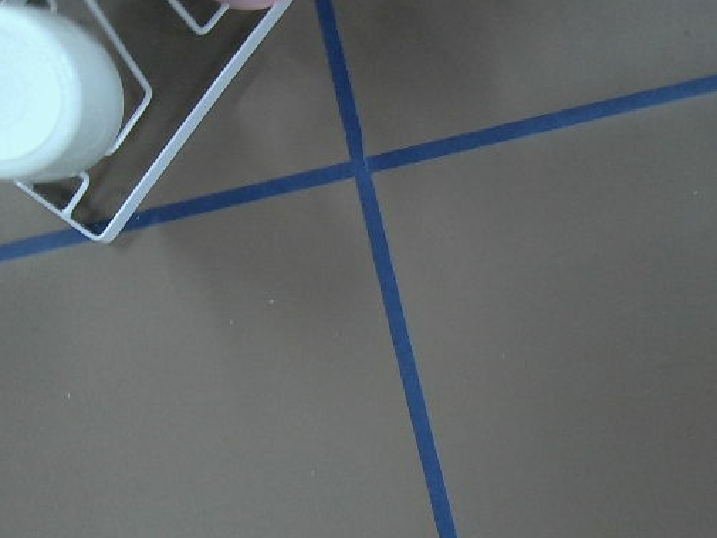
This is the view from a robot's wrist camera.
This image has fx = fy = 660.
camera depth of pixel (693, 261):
37.6 centimetres
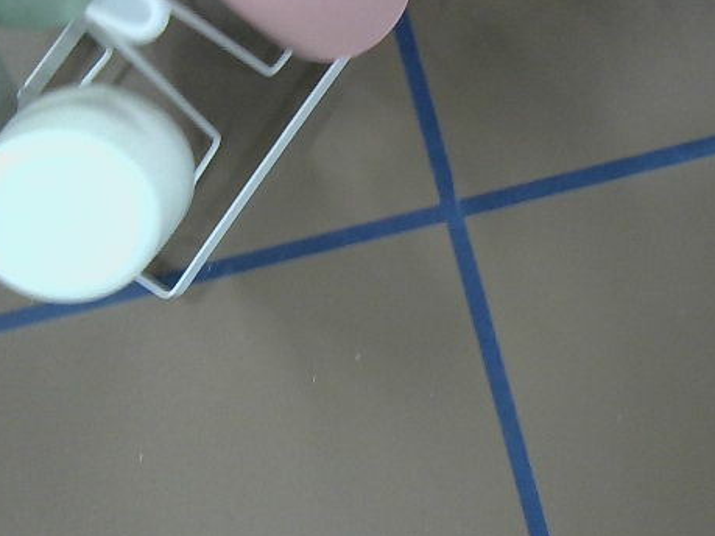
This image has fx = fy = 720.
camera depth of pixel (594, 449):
36.5 centimetres
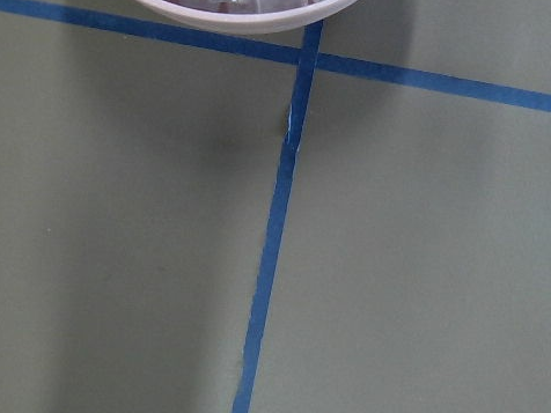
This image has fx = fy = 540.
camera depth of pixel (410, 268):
32.0 centimetres
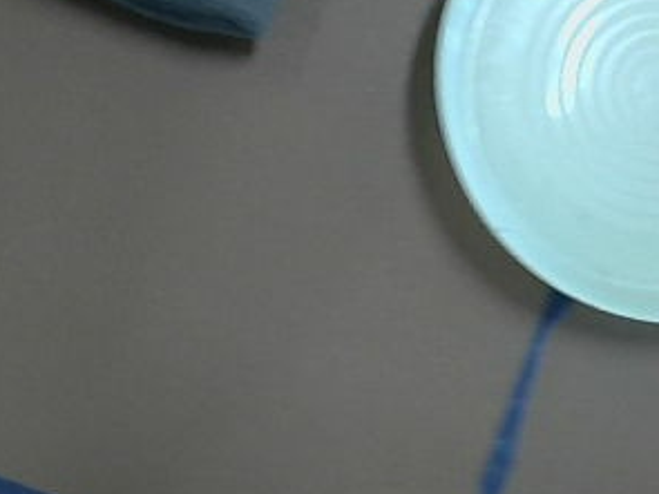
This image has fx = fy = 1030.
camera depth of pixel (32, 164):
38.5 centimetres
